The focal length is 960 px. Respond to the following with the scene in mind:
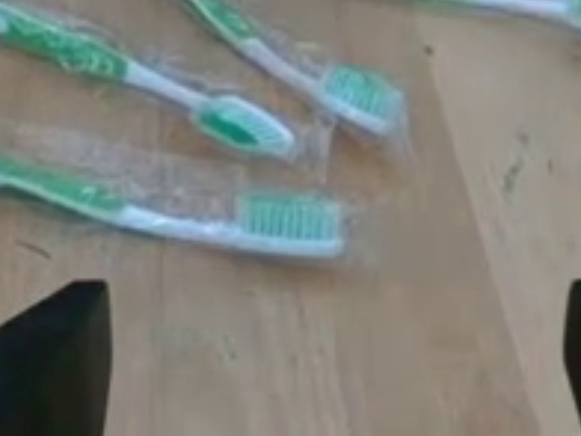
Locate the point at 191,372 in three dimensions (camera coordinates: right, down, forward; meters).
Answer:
(-0.026, 0.039, 0.250)

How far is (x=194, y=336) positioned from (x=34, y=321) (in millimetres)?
166

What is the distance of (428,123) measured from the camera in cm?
31.1

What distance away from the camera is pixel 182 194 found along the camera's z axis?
11.34 inches

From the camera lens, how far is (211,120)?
297 mm

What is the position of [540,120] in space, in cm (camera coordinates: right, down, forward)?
(8.1, -3.2, 31.4)

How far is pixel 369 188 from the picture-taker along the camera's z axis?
0.959 feet

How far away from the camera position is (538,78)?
1.071 ft

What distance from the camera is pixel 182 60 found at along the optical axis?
32.6 cm

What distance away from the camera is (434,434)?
24.1cm

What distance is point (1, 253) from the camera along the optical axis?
0.272 m

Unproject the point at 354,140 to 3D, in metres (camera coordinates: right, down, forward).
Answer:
(0.020, -0.025, 0.305)

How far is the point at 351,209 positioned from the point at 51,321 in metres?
0.200

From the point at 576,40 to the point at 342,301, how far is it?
0.144m

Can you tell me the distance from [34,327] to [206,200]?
0.198 meters

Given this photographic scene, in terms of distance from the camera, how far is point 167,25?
0.340 metres
